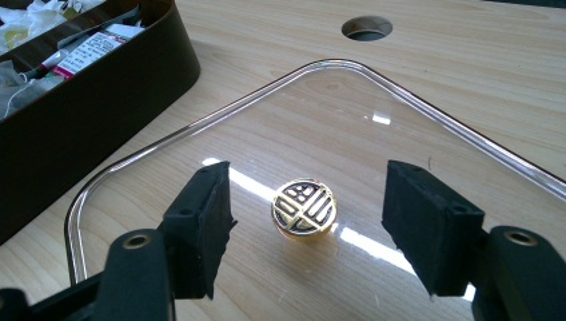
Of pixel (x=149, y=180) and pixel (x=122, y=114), pixel (x=149, y=180) is lower.
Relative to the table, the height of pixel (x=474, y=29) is zero inches.
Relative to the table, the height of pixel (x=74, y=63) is two inches.
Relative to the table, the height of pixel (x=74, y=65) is two inches.
